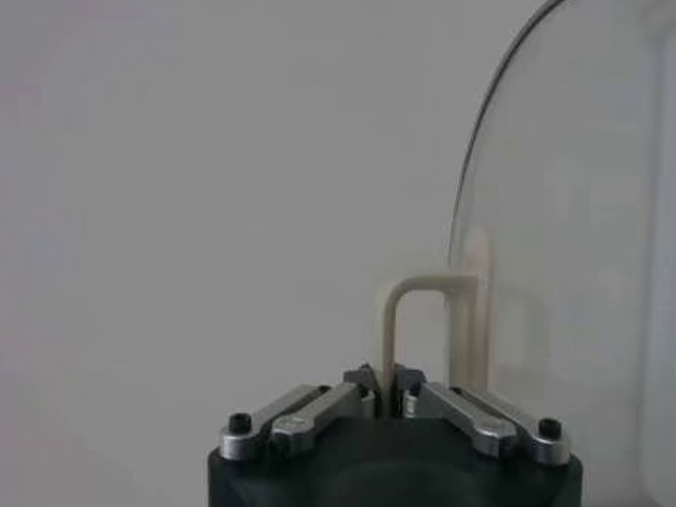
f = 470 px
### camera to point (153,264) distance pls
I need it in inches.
22.1 in

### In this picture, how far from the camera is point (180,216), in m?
0.557 m

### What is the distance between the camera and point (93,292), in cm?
57.7 cm

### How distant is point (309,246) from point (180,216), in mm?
155 mm

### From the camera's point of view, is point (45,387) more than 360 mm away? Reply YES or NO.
YES

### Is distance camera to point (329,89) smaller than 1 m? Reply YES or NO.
YES

